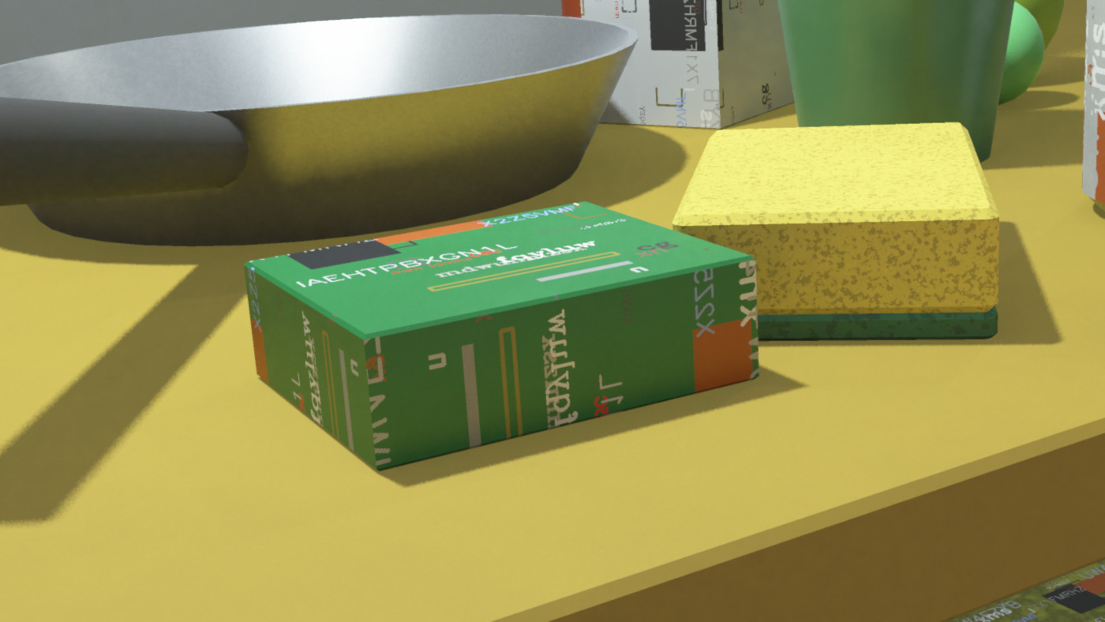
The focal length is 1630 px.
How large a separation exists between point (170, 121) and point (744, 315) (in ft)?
0.52

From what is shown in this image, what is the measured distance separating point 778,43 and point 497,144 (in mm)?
205

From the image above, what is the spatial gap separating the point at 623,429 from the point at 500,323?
0.03 metres

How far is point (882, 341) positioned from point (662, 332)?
0.204 ft

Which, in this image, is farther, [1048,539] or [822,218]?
[822,218]

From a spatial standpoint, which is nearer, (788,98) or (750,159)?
(750,159)

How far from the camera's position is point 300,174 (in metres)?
0.48

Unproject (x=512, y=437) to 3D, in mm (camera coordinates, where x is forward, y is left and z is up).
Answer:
(320, 8, -25)

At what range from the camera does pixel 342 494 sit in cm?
29.9

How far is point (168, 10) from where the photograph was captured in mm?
2857

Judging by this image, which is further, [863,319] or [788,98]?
[788,98]

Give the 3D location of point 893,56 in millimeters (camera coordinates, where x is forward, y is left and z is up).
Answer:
(519, -108, 81)

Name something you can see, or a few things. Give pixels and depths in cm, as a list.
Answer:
- pan (305,144): 47.2 cm

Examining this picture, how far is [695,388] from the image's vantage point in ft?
1.11

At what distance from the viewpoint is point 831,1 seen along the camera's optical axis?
52.1cm

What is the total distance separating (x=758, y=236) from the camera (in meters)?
0.36

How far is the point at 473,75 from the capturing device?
26.16 inches

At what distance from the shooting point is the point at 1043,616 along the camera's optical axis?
1628 millimetres
